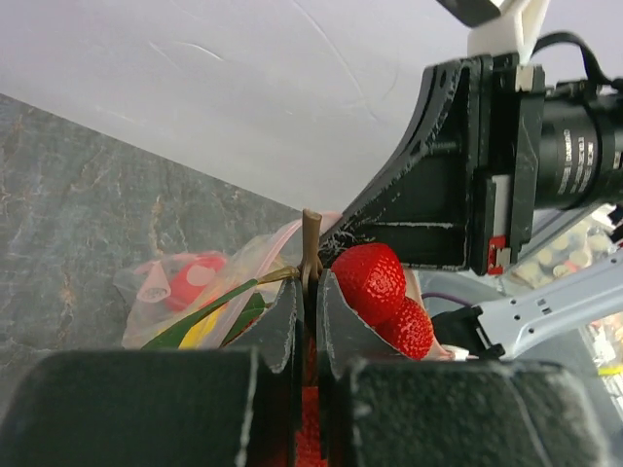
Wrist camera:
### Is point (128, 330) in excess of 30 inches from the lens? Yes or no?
no

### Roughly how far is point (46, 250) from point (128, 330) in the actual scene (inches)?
5.2 inches

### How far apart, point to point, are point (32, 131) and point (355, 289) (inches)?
21.8 inches

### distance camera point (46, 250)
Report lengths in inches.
16.3 inches

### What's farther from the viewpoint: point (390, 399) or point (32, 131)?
point (32, 131)

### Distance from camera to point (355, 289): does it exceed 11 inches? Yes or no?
no

